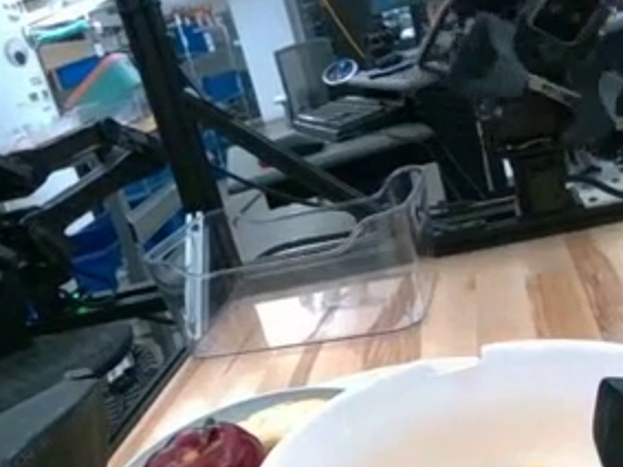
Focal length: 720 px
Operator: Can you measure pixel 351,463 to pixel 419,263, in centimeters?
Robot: Approximately 34.0 cm
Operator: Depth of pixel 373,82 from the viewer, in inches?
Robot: Approximately 56.4 in
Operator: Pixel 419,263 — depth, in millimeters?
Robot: Approximately 643 mm
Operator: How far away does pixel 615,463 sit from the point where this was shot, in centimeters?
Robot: Approximately 10.2 cm
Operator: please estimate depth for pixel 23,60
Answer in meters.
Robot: Approximately 3.571 m
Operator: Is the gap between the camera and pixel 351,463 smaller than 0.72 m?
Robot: Yep
